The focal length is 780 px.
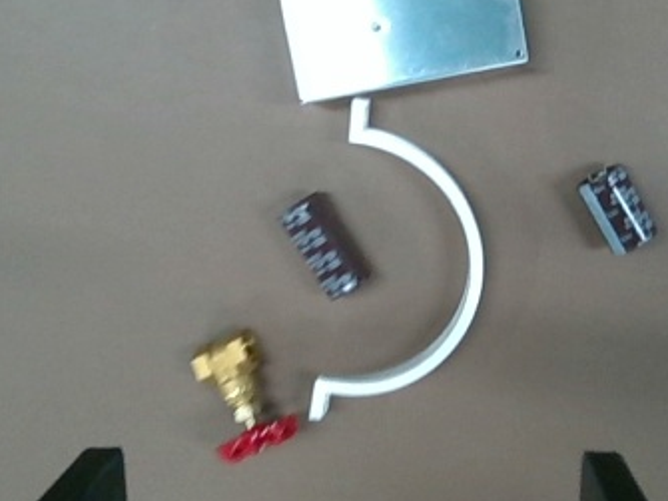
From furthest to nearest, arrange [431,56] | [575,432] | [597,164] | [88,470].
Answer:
[575,432] > [597,164] > [431,56] > [88,470]

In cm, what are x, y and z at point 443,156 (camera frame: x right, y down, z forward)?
(6.8, -5.8, 47.0)

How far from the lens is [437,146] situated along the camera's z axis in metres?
0.47

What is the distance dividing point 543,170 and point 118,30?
27.5 centimetres

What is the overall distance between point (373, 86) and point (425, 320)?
15.3 cm

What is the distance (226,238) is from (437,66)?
17.3 cm

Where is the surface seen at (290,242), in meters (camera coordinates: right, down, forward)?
(-0.027, -0.006, 0.492)

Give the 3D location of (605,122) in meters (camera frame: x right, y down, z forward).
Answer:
(0.164, -0.077, 0.453)

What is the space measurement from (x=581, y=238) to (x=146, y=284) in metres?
0.28

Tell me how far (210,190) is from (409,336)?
0.510 ft

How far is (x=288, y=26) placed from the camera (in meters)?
0.43

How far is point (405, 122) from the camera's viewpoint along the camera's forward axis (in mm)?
469

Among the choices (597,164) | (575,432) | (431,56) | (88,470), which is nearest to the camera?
(88,470)

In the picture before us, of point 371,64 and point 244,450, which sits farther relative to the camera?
point 244,450

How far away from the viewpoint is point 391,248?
0.48 meters

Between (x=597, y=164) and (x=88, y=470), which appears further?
(x=597, y=164)

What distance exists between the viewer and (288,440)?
516mm

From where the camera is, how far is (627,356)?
1.567 ft

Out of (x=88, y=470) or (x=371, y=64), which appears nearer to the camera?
(x=88, y=470)

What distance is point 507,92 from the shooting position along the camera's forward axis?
0.46m

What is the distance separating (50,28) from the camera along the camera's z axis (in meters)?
0.49

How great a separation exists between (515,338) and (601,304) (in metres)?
0.06

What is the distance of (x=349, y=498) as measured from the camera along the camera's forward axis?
518 mm
